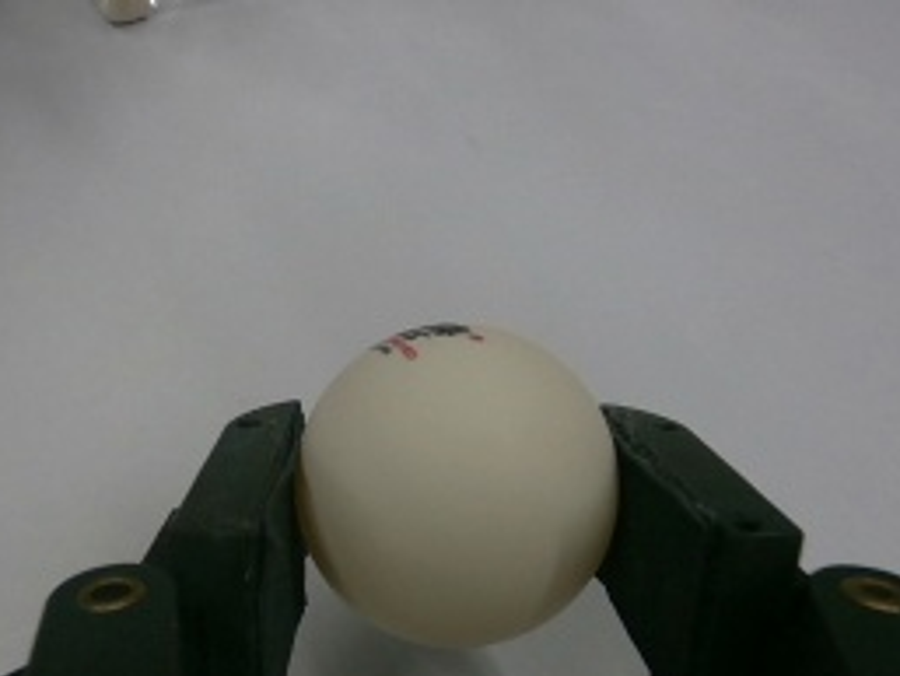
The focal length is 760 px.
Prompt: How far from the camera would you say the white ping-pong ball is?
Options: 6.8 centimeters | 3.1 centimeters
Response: 6.8 centimeters

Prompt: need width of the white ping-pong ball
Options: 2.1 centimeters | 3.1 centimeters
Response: 3.1 centimeters

